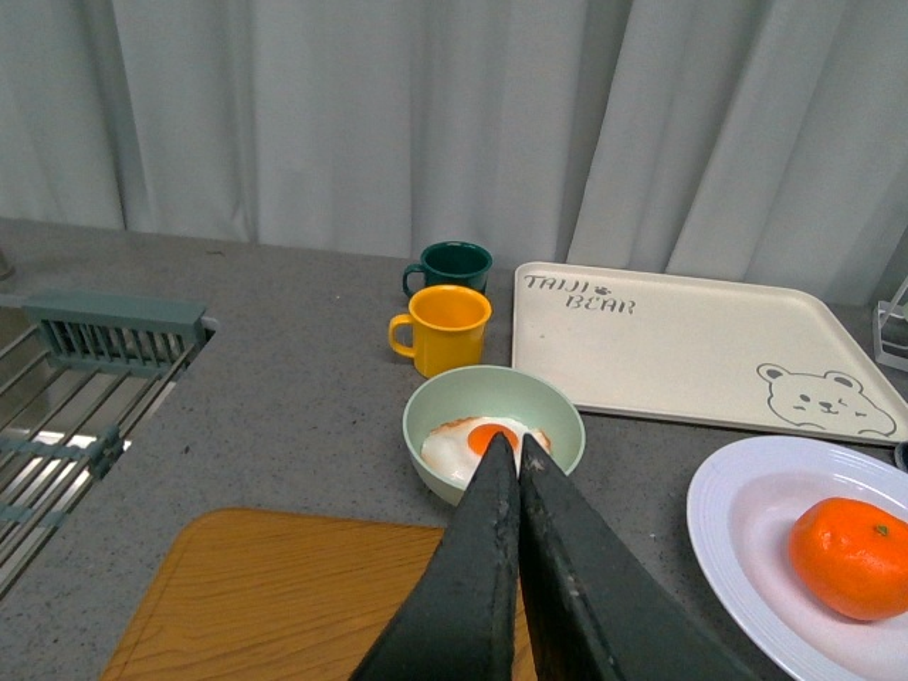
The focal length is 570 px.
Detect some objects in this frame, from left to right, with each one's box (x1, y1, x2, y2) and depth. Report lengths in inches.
1. gray dish rack: [0, 292, 209, 597], 25.0 in
2. brown wooden board: [102, 508, 536, 681], 13.8 in
3. yellow mug: [387, 284, 492, 377], 22.2 in
4. green bowl: [403, 365, 586, 505], 18.8 in
5. dark green mug: [403, 241, 492, 297], 25.1 in
6. fried egg: [421, 417, 550, 484], 17.2 in
7. cream bear tray: [512, 262, 908, 443], 24.2 in
8. white plate: [687, 436, 908, 681], 16.7 in
9. orange fruit: [789, 498, 908, 621], 13.7 in
10. white wire rack: [873, 278, 908, 372], 26.3 in

